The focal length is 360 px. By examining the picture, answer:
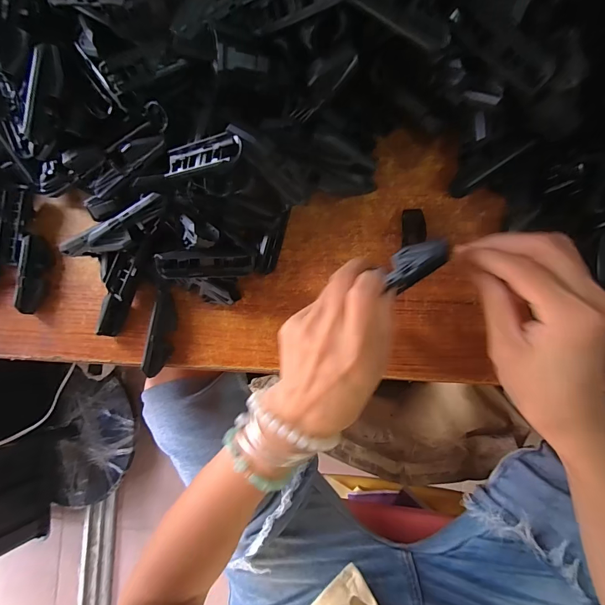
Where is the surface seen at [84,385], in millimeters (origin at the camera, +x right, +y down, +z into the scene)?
(-563, 215, 942)

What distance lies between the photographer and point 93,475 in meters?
0.895

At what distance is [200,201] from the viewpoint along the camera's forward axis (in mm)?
286

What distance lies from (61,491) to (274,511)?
81.5cm

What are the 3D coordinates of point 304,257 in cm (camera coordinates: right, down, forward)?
(0.2, -3.9, 31.9)

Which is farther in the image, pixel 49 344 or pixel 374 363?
pixel 49 344

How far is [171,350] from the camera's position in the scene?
1.054ft

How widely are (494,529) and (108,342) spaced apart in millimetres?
437

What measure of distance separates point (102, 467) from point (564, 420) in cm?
99.4

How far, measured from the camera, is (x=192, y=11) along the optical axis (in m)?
0.236

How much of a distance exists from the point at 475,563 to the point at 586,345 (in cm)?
32.5

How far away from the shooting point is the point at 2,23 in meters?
0.270

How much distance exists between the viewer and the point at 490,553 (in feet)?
1.261

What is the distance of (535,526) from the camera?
370 millimetres

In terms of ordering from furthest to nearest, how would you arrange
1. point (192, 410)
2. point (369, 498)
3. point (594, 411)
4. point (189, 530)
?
point (369, 498) > point (192, 410) > point (189, 530) > point (594, 411)

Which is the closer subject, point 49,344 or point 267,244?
point 267,244

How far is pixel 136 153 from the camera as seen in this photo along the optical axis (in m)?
0.294

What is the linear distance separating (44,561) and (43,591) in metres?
0.080

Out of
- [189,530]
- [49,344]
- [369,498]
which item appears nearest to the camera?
[189,530]

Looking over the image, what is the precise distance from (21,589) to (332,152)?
1.327 m

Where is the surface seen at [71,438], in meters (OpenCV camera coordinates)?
(-0.582, 0.342, 0.918)

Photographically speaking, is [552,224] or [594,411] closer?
[594,411]

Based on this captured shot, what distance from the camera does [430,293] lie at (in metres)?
0.300
